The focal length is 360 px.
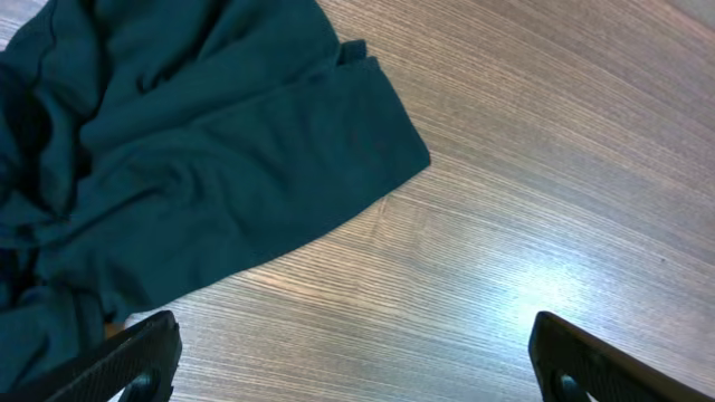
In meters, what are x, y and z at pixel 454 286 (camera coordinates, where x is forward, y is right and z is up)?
(0.308, 0.082, -0.072)

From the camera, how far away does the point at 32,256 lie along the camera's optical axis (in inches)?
8.84

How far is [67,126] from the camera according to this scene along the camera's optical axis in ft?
0.74

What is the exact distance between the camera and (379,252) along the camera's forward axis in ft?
0.96

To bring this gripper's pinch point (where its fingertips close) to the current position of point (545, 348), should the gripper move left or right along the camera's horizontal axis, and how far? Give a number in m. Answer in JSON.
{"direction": "right", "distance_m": 0.047}

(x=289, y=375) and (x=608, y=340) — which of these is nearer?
(x=289, y=375)

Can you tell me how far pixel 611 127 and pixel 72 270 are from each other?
0.46 meters

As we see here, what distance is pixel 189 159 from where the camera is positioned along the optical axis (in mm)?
248

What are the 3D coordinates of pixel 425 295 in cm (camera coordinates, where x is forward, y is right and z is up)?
(30.2, 5.6, -7.8)

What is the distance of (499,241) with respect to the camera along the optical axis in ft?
1.05

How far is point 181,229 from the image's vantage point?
0.825 ft

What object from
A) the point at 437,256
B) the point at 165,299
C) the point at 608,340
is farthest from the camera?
the point at 608,340

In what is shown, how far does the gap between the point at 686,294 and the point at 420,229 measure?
303 mm

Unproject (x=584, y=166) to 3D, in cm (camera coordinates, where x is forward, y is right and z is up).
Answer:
(34.1, 21.4, 3.3)

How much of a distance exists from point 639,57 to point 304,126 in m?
0.34

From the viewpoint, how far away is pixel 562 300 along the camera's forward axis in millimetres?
334

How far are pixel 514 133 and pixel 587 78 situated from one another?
0.10m

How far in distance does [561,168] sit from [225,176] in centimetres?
29.3

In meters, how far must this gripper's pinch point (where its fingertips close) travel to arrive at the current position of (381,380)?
0.23

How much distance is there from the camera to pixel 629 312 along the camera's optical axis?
1.156 ft

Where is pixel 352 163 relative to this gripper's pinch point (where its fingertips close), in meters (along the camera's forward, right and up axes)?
(0.186, -0.003, 0.063)

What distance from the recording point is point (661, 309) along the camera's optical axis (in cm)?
36.2

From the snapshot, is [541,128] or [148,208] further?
[541,128]

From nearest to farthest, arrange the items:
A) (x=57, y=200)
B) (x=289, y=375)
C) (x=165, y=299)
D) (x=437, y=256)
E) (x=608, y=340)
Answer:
(x=57, y=200) → (x=165, y=299) → (x=289, y=375) → (x=437, y=256) → (x=608, y=340)

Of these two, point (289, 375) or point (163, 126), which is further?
point (289, 375)

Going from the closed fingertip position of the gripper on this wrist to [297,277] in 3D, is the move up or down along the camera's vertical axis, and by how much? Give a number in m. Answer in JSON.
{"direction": "down", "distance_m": 0.025}

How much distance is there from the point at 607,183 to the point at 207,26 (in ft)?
1.23
